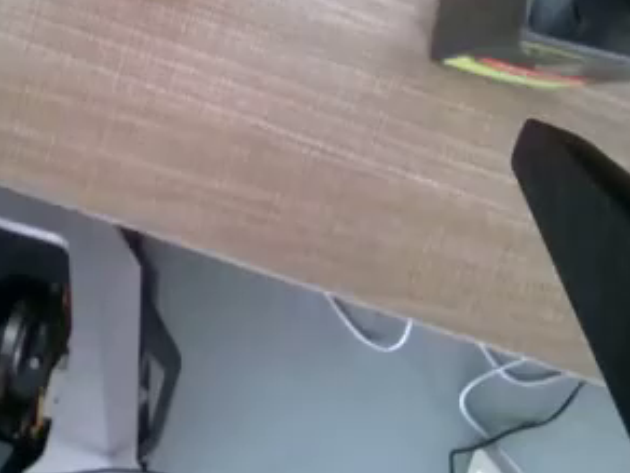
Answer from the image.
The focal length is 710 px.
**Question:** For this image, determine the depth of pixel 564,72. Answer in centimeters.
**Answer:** Roughly 27.9 centimeters.

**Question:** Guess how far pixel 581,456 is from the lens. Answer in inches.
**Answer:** 47.6 inches.

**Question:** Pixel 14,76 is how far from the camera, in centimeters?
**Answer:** Roughly 31.2 centimeters from the viewpoint.

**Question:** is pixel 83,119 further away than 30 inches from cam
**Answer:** Nope.

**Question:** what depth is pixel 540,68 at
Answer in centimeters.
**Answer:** I'd estimate 27.6 centimeters.

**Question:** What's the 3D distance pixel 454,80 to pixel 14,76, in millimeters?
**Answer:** The distance is about 206 millimeters.

